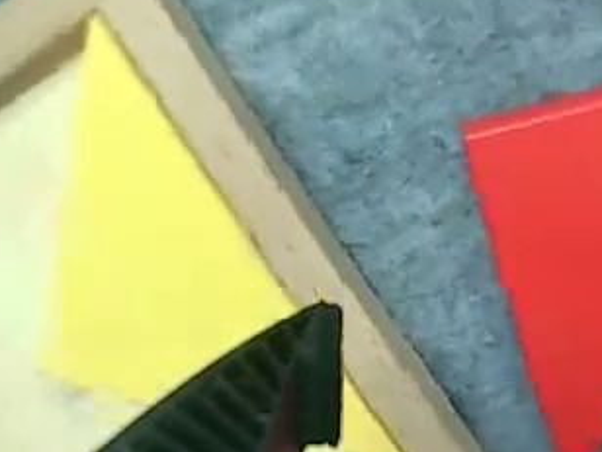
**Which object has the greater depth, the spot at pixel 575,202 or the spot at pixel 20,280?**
the spot at pixel 20,280

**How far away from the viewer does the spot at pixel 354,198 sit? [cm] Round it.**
15 centimeters

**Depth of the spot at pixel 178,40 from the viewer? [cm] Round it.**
14 centimeters

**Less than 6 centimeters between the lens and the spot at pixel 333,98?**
no

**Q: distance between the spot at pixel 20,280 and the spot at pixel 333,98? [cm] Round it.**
7 centimeters

